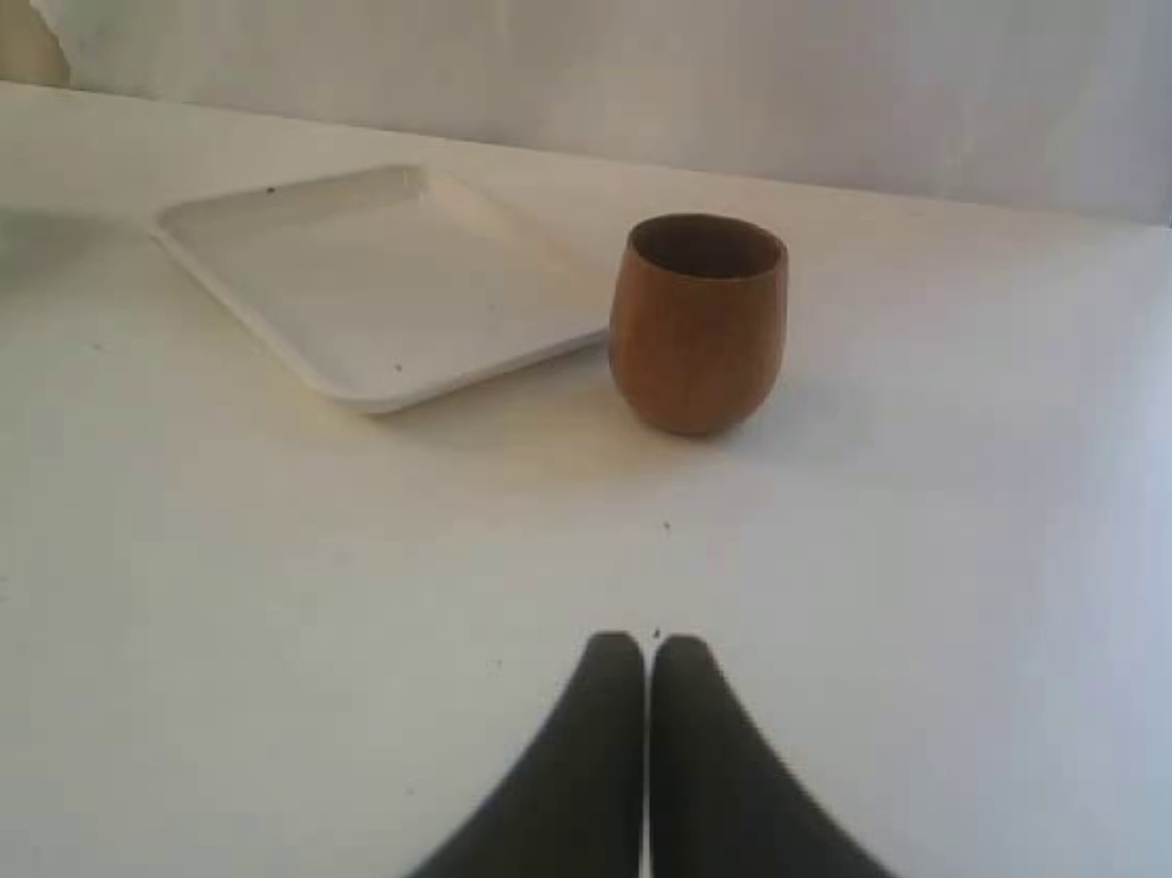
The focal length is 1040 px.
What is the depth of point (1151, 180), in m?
0.689
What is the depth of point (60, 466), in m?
0.399
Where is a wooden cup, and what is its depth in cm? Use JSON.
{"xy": [697, 312], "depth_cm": 39.7}
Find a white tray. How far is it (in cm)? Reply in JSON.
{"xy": [396, 286], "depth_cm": 53.8}
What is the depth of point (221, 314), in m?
0.503
